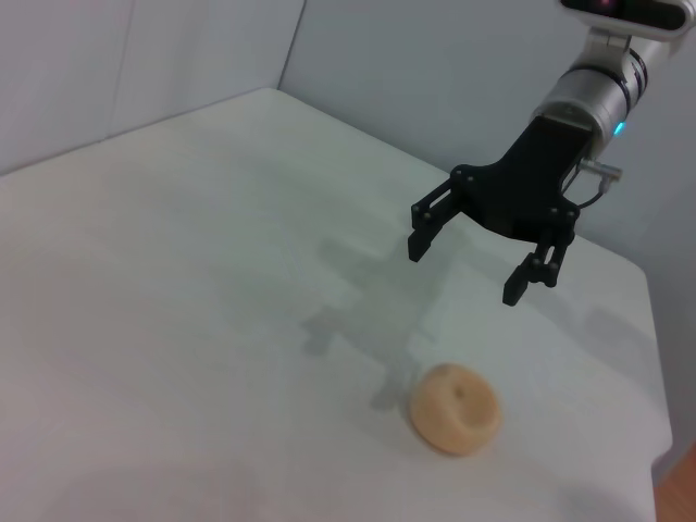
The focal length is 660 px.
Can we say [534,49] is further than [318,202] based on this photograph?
Yes

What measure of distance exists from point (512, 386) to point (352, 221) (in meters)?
0.250

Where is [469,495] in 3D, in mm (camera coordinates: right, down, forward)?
(84, 152, 438)

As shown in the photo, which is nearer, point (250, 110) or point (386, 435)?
point (386, 435)

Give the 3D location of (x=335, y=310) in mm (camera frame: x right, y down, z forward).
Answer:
(-4, 39, 558)

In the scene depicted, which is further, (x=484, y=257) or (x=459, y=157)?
(x=459, y=157)

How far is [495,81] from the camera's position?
87.8cm

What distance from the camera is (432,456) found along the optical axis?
1.495ft

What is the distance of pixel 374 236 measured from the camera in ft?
2.304

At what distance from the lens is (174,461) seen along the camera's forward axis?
374 mm

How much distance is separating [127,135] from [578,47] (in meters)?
0.547

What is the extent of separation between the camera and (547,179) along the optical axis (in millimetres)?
436

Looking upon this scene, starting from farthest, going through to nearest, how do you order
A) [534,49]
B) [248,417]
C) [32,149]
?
[534,49] → [32,149] → [248,417]

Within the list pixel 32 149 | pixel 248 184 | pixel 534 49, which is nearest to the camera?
pixel 32 149

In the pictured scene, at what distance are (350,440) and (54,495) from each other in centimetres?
18.2

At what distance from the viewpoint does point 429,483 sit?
0.433m

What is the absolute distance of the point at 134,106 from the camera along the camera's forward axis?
0.672 metres

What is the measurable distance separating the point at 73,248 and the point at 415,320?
11.41 inches

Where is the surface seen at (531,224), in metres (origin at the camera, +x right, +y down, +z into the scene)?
(0.121, -0.025, 0.421)

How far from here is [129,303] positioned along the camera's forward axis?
0.470 meters

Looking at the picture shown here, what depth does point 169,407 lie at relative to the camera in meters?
0.405

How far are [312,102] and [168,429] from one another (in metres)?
0.696

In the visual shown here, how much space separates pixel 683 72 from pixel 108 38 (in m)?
0.652
